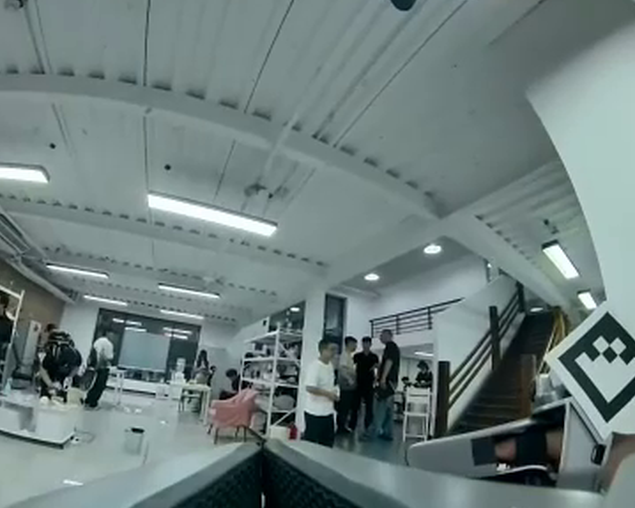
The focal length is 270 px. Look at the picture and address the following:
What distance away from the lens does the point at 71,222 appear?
257.5cm

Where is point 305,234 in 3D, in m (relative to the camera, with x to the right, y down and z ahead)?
(-0.154, -0.253, 3.490)

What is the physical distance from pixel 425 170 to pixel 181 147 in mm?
2117

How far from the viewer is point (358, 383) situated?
13.865 feet

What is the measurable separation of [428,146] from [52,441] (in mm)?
4563

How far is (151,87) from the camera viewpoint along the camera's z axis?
1.550 meters

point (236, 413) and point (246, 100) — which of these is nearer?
point (246, 100)

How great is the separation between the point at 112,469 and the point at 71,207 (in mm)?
3217

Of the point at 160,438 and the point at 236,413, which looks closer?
the point at 160,438

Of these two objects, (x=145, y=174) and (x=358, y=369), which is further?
(x=358, y=369)

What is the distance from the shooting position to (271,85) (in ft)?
5.620

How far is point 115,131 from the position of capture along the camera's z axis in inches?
72.50

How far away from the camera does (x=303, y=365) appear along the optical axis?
156.11 inches

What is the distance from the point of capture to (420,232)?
2.857 meters

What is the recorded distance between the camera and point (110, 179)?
233.2cm

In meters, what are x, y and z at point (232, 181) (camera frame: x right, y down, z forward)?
(-0.805, -0.735, 2.556)

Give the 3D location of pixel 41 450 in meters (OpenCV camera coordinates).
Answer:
(-2.633, 1.813, 1.254)

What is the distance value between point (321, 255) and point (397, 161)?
2.020m

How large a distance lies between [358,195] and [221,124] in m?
1.505

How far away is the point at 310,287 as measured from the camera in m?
4.482

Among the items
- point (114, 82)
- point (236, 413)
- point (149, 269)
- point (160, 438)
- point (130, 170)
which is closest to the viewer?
point (114, 82)

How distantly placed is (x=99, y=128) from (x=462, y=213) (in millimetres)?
3305

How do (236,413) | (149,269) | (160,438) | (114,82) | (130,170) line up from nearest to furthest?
(114,82) → (130,170) → (160,438) → (236,413) → (149,269)
